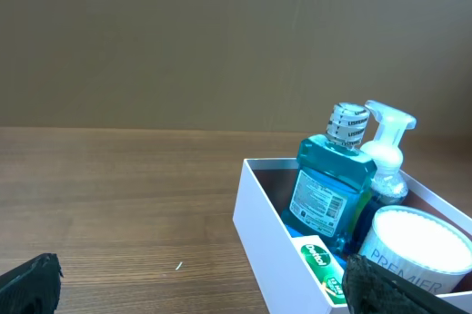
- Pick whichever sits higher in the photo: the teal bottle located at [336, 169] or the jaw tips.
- The teal bottle located at [336, 169] is higher in the photo.
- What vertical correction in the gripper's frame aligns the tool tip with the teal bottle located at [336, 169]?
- The TCP, moving up or down in the gripper's own frame to center on the teal bottle located at [336, 169], needs to go 2.2 inches down.
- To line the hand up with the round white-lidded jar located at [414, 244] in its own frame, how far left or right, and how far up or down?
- Move the gripper 7.3 inches to the right and 4.1 inches down.
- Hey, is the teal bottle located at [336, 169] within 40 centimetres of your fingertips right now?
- yes
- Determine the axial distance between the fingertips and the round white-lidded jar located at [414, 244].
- 5.1 inches from the fingertips.
